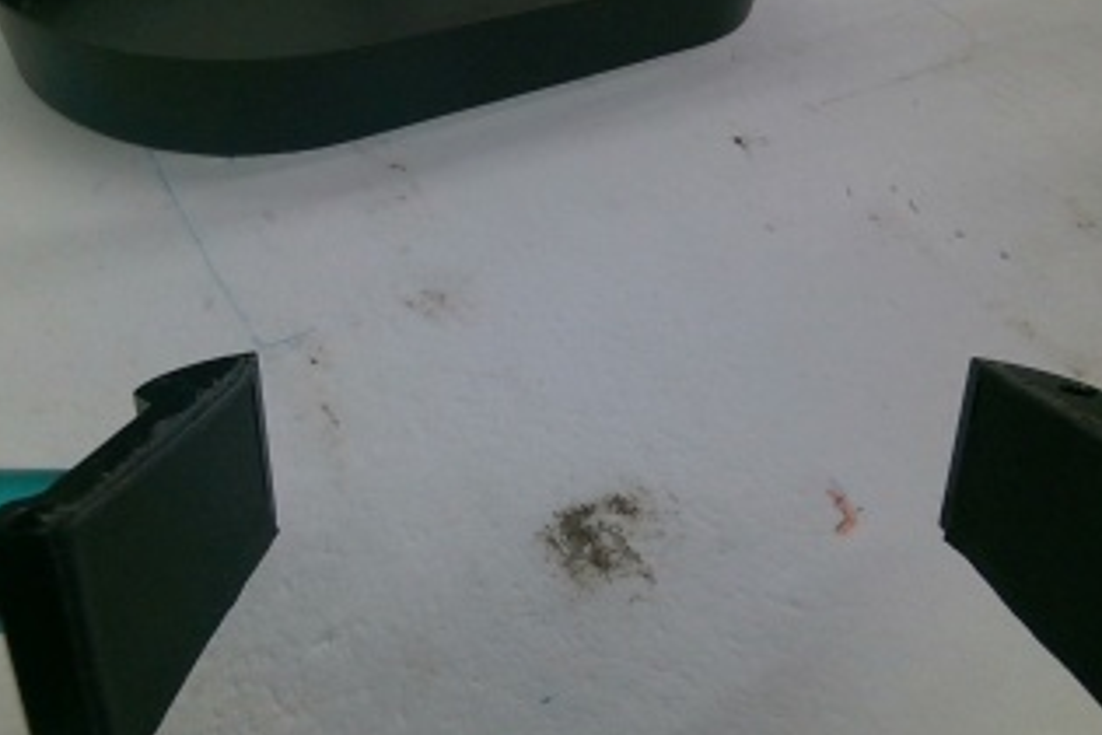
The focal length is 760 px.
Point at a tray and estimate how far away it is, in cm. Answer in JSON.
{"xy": [379, 61], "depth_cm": 21.9}
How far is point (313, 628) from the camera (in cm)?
14.0
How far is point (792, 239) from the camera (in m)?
0.228
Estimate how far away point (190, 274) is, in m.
0.192
